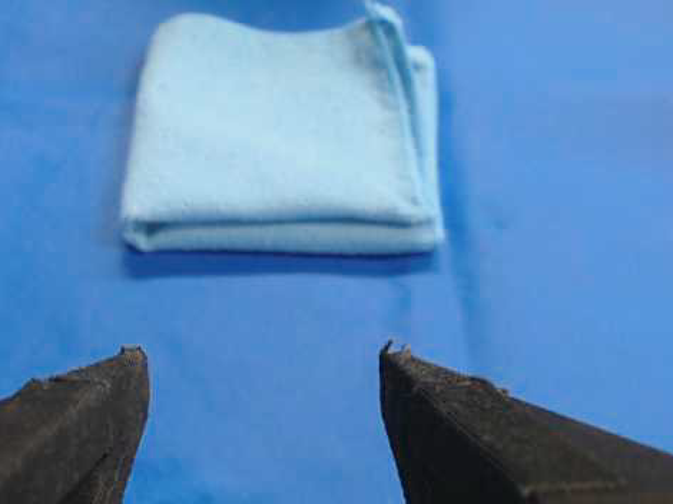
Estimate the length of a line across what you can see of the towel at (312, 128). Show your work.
Physical span ≈ 14.9 cm
Edges: (132, 128), (436, 128)
Apparent span = 436 − 132 = 304 px
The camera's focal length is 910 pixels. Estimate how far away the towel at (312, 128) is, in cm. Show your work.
Distance from the camera = focal length × physical span ÷ apparent span = 910 × 14.9 ÷ 304 = 44.6 cm
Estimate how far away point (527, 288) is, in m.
0.39
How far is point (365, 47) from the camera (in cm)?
47.1
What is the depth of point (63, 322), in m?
0.38
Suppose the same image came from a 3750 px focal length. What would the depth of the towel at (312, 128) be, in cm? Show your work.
Distance from the camera = focal length × physical span ÷ apparent span = 3750 × 14.9 ÷ 304 = 183.8 cm
